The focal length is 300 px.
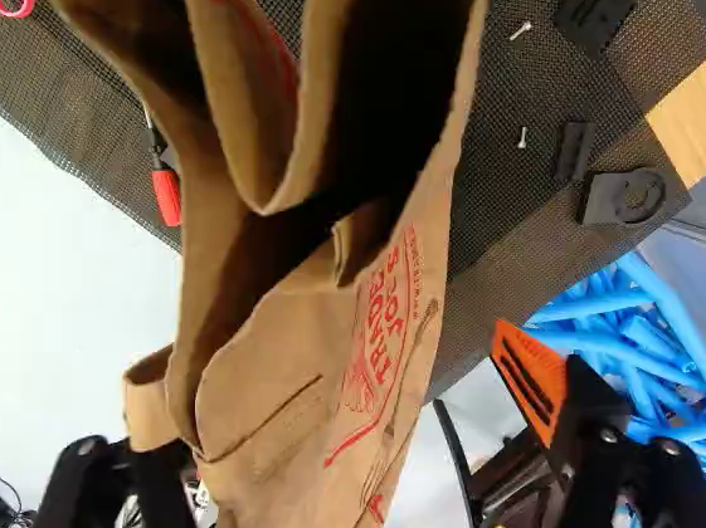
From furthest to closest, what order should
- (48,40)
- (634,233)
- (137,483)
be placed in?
(634,233) > (48,40) > (137,483)

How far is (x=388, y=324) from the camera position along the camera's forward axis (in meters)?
0.27

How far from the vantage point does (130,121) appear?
34.6 cm

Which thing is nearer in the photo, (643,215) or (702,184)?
(643,215)

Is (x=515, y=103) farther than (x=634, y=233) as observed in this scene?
No

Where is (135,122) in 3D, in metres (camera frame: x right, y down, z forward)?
(-0.239, -0.156, 0.345)

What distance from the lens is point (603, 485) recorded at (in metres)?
0.08

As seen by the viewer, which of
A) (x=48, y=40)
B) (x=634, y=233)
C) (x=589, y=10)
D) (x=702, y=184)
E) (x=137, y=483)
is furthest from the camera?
(x=702, y=184)

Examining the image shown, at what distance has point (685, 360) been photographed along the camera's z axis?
97.6 centimetres

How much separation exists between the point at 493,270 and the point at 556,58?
0.25 m

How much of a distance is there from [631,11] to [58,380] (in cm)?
205.3

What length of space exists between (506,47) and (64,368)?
6.100ft

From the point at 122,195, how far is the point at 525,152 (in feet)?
1.57

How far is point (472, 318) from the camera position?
41.5 cm

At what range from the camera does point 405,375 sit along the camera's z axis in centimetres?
30.5

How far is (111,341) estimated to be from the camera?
4.208ft

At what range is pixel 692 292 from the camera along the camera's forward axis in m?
0.77

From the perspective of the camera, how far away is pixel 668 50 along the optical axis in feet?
0.93

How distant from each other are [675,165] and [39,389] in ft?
7.13

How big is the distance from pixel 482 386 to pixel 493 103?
1273 mm

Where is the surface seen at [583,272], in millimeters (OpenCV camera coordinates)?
(312, 12, 381)

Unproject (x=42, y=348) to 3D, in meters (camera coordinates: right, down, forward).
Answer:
(-1.284, 0.353, 1.308)
